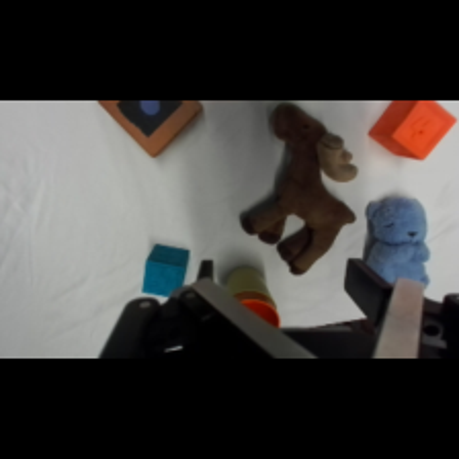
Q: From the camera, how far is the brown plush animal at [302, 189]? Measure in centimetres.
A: 31.2
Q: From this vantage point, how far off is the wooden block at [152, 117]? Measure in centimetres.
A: 29.2
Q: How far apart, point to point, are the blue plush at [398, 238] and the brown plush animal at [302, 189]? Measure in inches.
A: 6.0
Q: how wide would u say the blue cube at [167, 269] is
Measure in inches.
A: 2.1
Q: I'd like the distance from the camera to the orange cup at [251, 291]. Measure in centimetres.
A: 33.3
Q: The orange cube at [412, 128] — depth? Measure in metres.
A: 0.292
